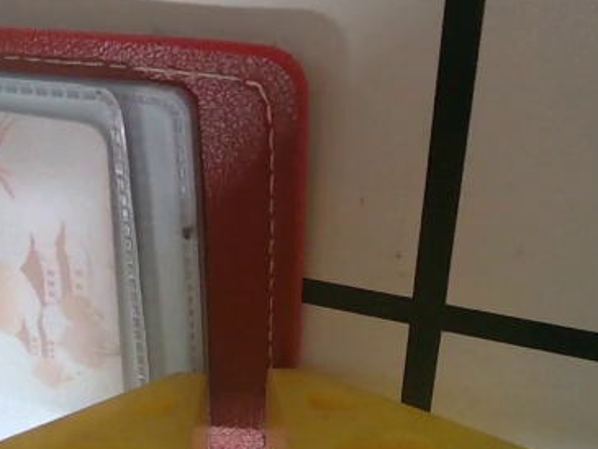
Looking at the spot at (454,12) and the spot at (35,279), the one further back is the spot at (35,279).
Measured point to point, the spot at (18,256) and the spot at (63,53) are 1.2 inches apart.
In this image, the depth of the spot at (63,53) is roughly 3.1 inches.
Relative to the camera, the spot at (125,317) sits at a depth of 3.6 inches.
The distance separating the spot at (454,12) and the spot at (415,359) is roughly 1.8 inches.
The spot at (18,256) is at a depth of 3.5 inches.
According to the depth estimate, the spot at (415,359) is 3.5 inches from the camera.
